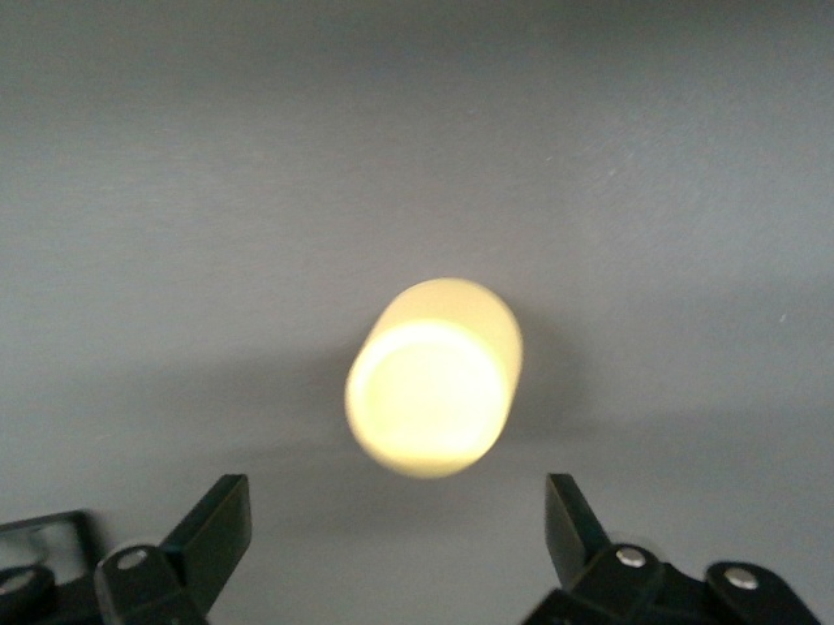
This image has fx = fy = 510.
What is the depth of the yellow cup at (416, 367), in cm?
17.9
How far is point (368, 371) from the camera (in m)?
0.173
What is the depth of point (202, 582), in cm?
12.1
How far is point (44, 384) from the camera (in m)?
0.277
